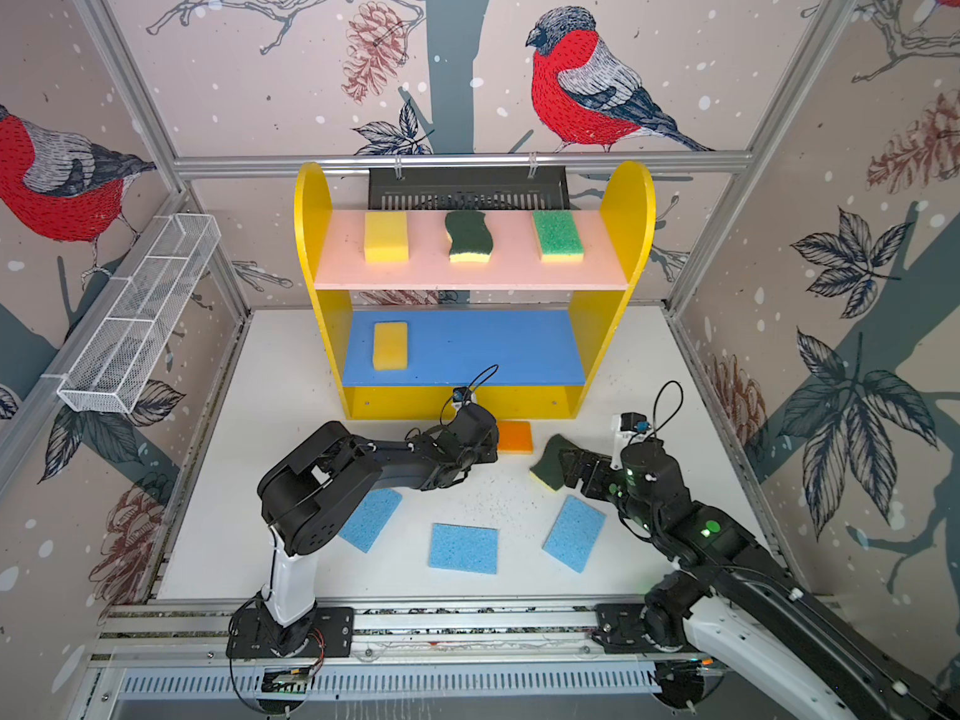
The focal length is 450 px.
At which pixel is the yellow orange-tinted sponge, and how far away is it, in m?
(389, 338), 0.946 m
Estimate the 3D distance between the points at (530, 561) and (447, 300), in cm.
69.8
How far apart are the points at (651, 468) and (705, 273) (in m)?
0.779
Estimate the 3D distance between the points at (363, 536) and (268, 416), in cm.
36.2
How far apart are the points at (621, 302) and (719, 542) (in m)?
0.361
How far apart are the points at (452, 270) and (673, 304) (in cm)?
81.1
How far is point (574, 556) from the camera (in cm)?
81.5
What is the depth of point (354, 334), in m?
0.982
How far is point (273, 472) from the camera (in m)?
0.522
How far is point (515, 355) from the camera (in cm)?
93.7
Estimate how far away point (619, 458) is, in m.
0.619
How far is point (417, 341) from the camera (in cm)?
96.6
